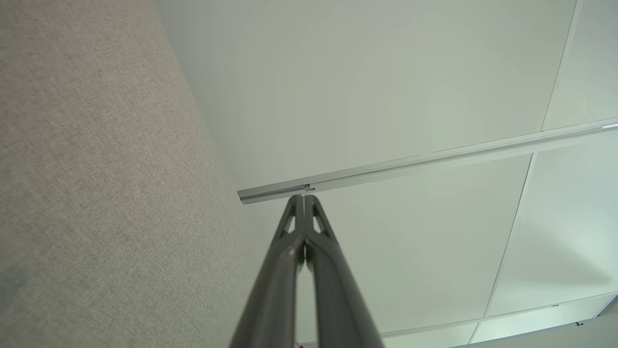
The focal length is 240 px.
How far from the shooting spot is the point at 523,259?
109.5cm

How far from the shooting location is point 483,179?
85.0 centimetres

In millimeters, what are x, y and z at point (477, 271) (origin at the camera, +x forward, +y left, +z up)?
(1119, -818, -431)

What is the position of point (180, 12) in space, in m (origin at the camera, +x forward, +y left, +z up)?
(0.535, 0.303, 0.403)

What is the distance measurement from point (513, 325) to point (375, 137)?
1610 millimetres

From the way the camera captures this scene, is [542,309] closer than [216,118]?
No

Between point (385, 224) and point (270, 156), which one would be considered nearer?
point (270, 156)

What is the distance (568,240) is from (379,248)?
0.923 m

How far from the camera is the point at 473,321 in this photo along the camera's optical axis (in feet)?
4.509

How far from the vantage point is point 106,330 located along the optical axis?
15.1cm

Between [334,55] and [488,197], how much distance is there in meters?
0.791

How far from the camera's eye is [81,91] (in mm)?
170

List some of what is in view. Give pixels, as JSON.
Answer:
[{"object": "triangular cut-out", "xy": [289, 223]}]

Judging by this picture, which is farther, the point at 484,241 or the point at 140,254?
the point at 484,241

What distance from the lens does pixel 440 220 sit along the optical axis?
36.91 inches

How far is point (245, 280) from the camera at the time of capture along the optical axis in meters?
0.384

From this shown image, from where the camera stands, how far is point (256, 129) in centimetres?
70.2

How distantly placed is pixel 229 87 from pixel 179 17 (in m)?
0.185
